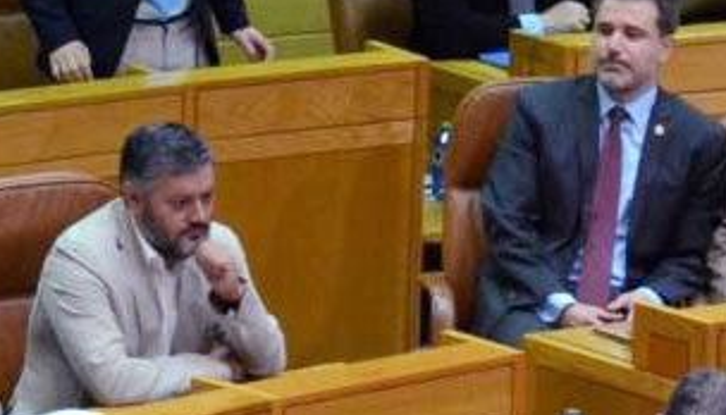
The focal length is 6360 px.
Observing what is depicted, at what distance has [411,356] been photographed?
9.97 meters

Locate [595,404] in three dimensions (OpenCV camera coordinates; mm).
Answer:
(395, 334, 10785)

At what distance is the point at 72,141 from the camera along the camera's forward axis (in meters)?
12.0

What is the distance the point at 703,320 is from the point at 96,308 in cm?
102

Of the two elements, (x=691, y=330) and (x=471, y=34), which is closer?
(x=691, y=330)

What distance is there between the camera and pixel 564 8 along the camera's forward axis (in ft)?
45.3

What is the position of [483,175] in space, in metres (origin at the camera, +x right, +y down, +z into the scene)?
(0.23, -0.06, 12.17)

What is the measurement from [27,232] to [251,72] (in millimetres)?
1889

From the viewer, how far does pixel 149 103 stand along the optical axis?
480 inches

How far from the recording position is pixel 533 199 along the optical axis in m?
11.9

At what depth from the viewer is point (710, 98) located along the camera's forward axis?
43.6 feet

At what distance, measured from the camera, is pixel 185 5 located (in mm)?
13160

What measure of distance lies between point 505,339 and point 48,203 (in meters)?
1.31

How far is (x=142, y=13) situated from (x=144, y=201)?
2.77 meters

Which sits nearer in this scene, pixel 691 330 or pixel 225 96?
pixel 691 330

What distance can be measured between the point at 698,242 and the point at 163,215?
1.99 metres

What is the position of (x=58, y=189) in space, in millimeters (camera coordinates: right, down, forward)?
(-509, -30, 10654)

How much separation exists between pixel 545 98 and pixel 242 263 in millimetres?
1474

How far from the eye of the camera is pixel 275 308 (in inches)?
497

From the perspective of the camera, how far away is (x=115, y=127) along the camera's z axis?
39.6 ft

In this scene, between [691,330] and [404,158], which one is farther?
[404,158]
